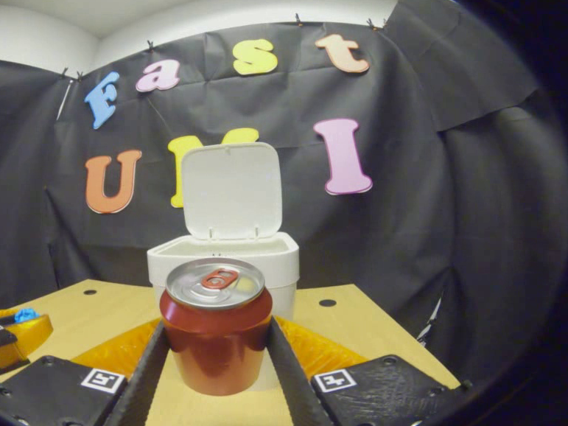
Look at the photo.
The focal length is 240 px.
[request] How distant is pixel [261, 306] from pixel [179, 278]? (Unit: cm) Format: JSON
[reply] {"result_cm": 4.6}
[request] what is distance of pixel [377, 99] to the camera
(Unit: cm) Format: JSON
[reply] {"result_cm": 77.0}
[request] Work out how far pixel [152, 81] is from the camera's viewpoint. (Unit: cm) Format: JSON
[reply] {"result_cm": 81.0}
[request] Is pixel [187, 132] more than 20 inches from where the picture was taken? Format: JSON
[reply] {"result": true}
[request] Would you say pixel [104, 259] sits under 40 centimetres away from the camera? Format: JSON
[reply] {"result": false}
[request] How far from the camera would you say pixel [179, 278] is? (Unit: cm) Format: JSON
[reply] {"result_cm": 10.9}
